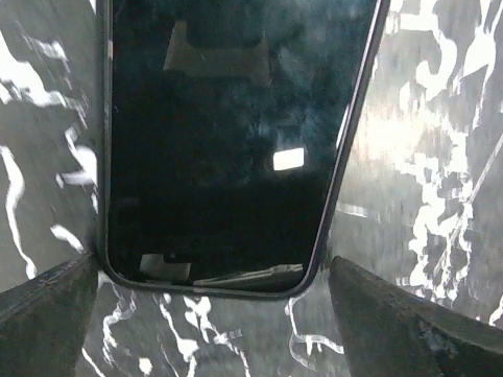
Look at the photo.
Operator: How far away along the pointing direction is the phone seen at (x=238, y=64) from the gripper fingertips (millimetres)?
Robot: The phone seen at (x=238, y=64) lies ahead of the gripper tips, along the gripper axis, by 31 millimetres.
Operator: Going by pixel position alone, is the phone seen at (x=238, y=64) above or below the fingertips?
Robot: The phone seen at (x=238, y=64) appears above the fingertips in the photo.
